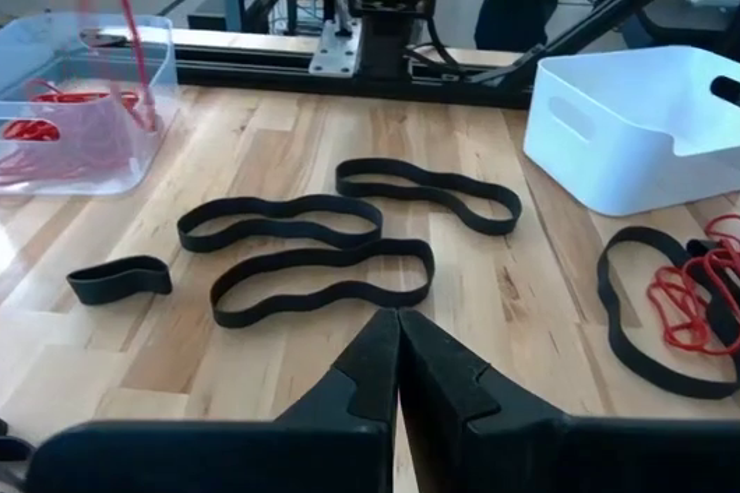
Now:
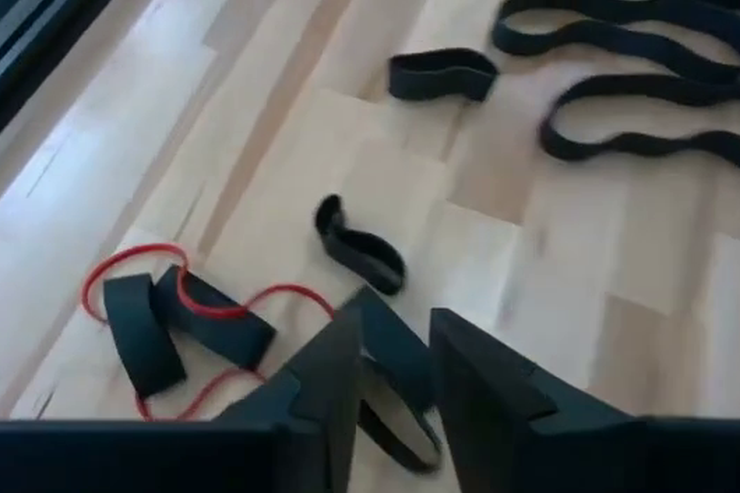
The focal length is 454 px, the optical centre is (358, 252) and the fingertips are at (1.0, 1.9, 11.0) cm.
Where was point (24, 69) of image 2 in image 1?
out of view
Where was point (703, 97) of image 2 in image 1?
[348, 258]
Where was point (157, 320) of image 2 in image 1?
out of view
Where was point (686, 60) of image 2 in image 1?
[327, 235]
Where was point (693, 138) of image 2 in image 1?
[324, 291]
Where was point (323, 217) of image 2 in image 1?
out of view
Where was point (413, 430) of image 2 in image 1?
out of view
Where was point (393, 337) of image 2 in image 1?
out of view
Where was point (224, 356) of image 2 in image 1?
out of view
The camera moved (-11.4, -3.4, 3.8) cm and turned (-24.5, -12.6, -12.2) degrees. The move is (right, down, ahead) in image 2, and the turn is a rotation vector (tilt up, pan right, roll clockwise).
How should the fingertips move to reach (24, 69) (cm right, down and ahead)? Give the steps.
Match in image 1: out of view, so can't triangulate
Depth ~ 24.2 cm
Right of the camera ~ -18.1 cm
Down from the camera ~ -9.9 cm
From the fingertips = (right, down, depth) - fingertips = (-18.1, -9.9, 24.2) - (1.0, 1.9, 11.0) = (-19.1, -11.8, 13.2) cm
Would closing now pinch that exact spot? no
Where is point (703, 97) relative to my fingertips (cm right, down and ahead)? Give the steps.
Match in image 1: (348, 258)
Lens distortion: small
Corrected for the turn = (348, 258) rotated by (24.5, 12.6, 12.2) degrees = (475, 60)
Disparity in x = 475 - 703 = -228 px
Pixels from centre = 475 - 358 = 117 px
Depth = (focal length * move right - pixels from centre * move ahead) / disparity = (454 * (-11.4) - 117 * 3.8) / (-228) = (-5175.6 - 444.6) / (-228) = -5620.2 / (-228) = 24.6 cm
Right of the camera ~ 18.9 cm
Down from the camera ~ -8.5 cm
From the fingertips = (right, down, depth) - fingertips = (18.9, -8.5, 24.6) - (1.0, 1.9, 11.0) = (17.9, -10.4, 13.6) cm
Would closing now pinch that exact spot? no
